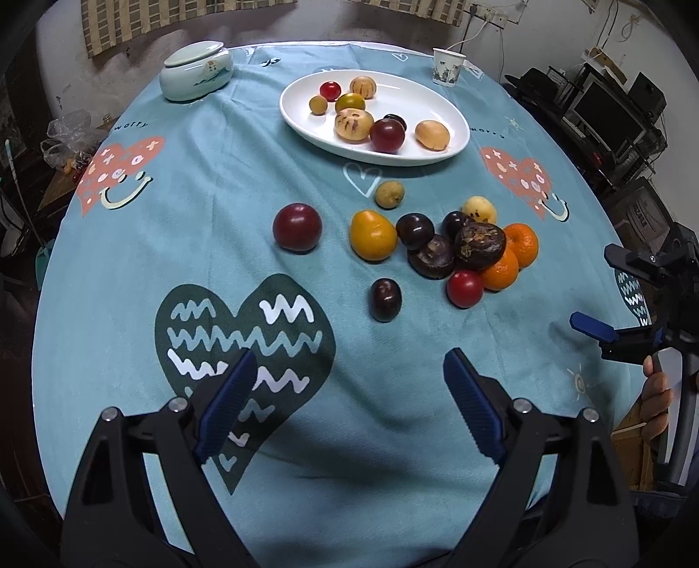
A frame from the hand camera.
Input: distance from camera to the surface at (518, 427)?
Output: about 61 mm
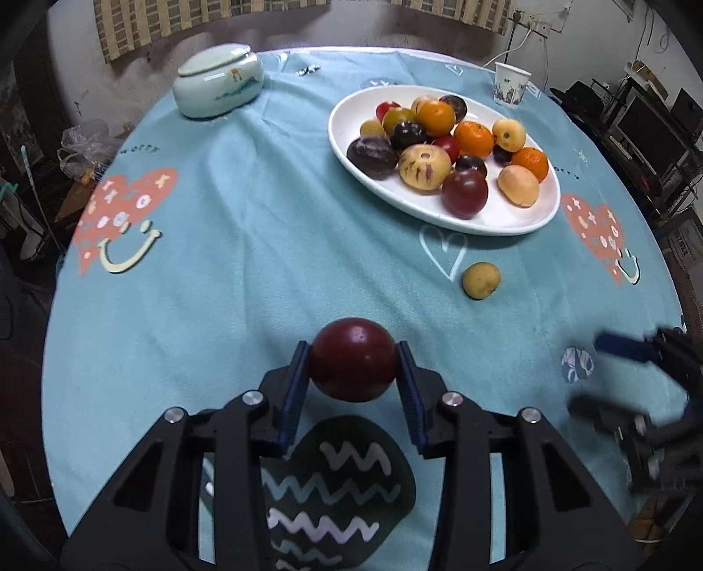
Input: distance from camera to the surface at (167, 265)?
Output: about 178 mm
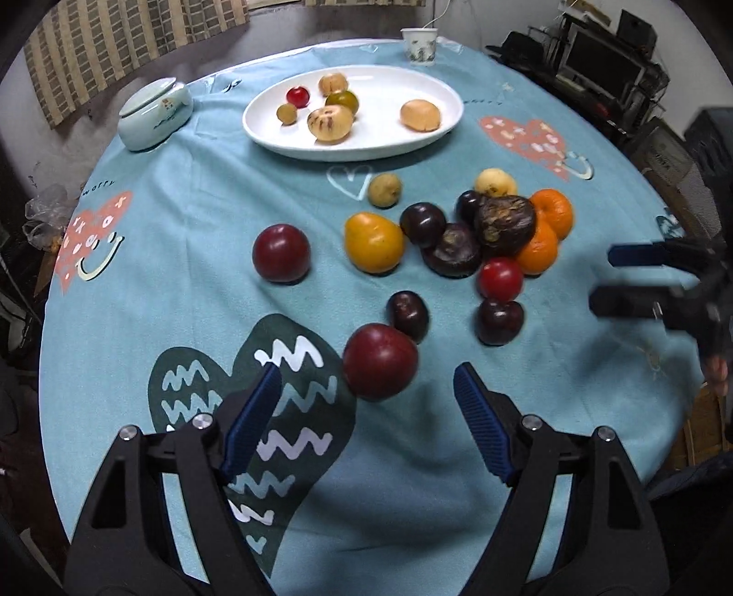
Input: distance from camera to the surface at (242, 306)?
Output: about 172 mm
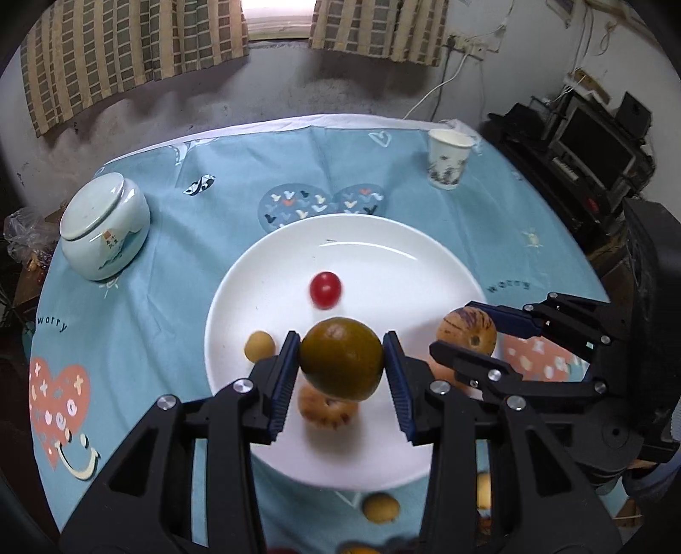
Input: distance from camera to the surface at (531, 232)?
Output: about 336 mm
